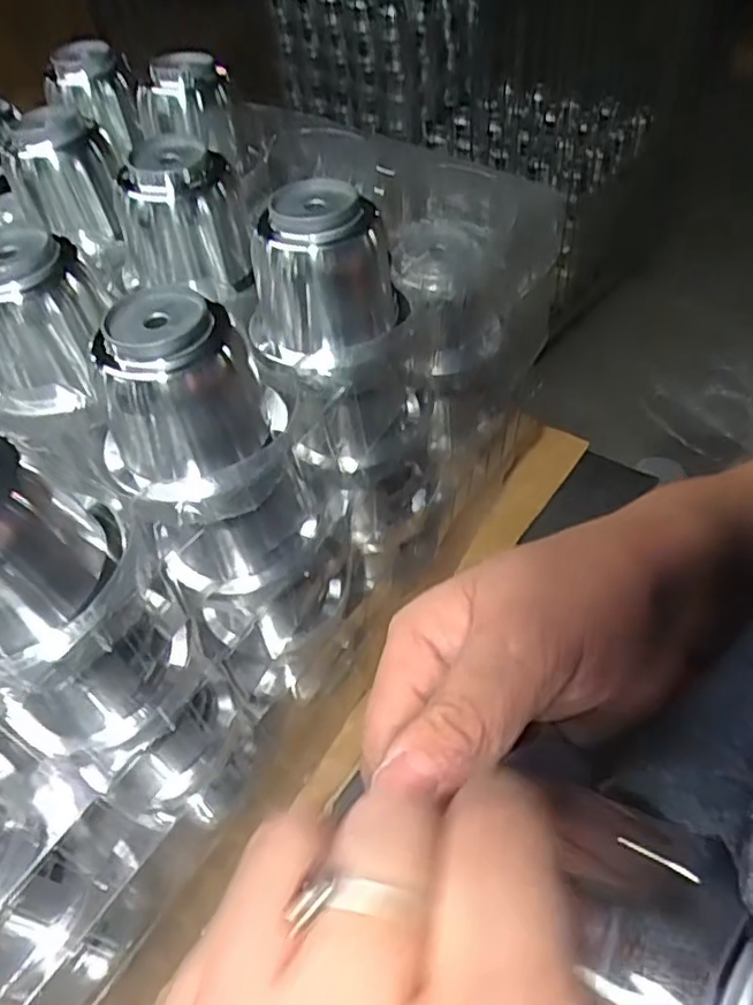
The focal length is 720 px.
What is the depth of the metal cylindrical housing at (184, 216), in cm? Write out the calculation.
Endpoints: (184, 136), (184, 285)
Real size ≈ 8.8 cm
Size in the image = 285 − 136 = 149 px
Distance = focal length × real size ÷ size in the image = 720 × 8.8 ÷ 149 = 42.5 cm
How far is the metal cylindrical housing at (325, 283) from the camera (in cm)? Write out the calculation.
Endpoints: (295, 181), (295, 365)
Real size ≈ 9.7 cm
Size in the image = 365 − 181 = 184 px
Distance = focal length × real size ÷ size in the image = 720 × 9.7 ÷ 184 = 38.0 cm
